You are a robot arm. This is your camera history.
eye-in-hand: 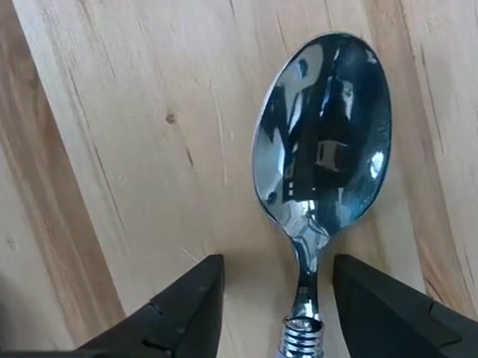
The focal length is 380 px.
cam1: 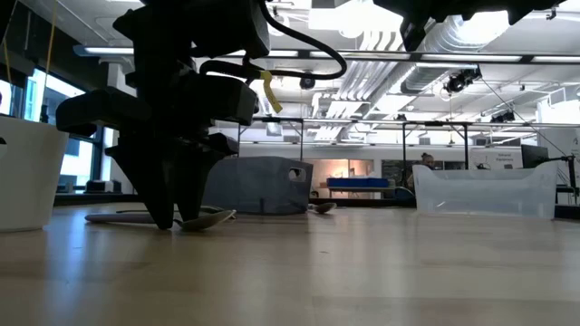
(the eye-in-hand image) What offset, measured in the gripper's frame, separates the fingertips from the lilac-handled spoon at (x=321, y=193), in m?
0.008 metres right, 0.027 metres up and 0.010 metres back in the hand's frame.

